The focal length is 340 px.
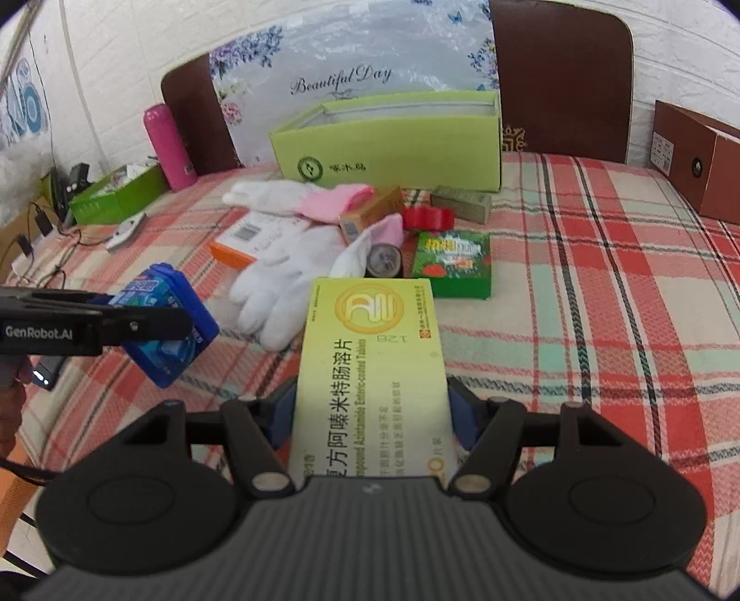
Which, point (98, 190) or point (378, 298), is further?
point (98, 190)

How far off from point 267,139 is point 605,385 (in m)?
0.62

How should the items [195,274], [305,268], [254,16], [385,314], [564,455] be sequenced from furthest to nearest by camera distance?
[254,16], [195,274], [305,268], [385,314], [564,455]

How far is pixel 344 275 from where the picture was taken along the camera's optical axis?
9.52 inches

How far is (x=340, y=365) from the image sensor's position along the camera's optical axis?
0.14 meters

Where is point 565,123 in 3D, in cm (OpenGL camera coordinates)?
(28.9, 26.0, -40.0)

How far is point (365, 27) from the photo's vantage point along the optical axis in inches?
15.35

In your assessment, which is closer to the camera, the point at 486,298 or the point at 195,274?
the point at 486,298

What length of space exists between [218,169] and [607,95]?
0.73 m

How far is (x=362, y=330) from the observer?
15.2 cm

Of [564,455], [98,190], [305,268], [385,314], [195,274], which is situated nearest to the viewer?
[564,455]

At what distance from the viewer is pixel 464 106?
427mm

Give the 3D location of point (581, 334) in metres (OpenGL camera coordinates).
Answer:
(0.148, -0.025, -0.207)

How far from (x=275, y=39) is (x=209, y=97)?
7.35 inches

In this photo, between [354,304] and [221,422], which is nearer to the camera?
[221,422]

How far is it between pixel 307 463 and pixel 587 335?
0.657 ft

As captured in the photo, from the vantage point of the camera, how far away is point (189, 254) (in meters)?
0.38

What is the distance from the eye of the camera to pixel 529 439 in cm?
8.1

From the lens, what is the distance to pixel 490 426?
0.08 metres

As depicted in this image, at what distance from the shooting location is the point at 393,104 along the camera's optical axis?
459mm

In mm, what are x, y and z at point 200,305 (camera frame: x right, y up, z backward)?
(-104, -4, -193)

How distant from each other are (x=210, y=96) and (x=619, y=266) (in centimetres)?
69.6

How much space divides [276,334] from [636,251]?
33.1cm
